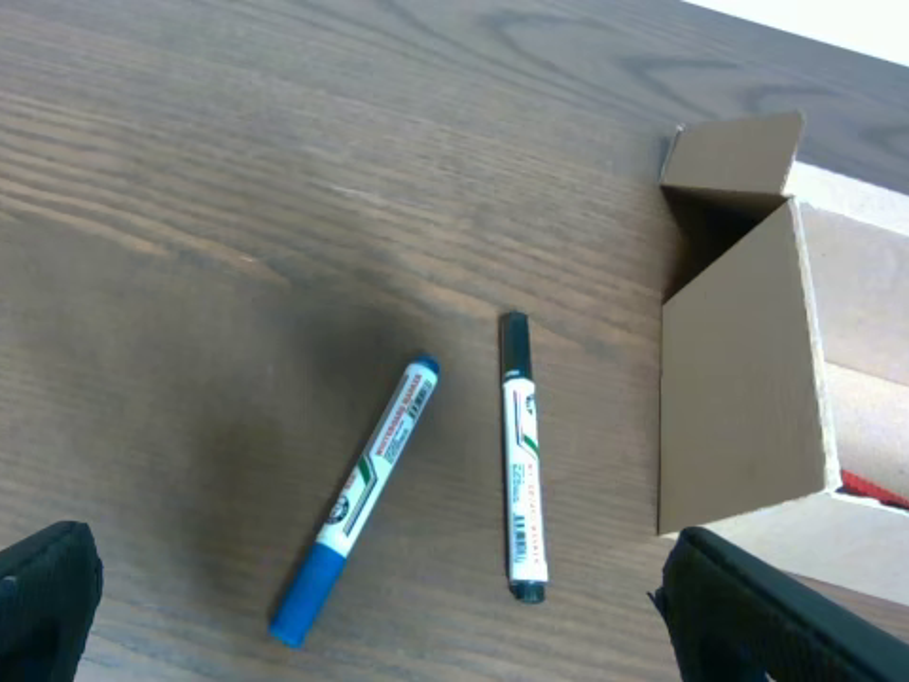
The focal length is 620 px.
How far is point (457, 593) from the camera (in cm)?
26.7
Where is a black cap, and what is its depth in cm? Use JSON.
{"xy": [514, 324], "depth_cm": 31.9}
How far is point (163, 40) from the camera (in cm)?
37.8
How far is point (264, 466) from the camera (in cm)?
27.5
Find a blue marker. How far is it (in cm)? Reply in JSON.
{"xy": [320, 571], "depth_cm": 24.8}
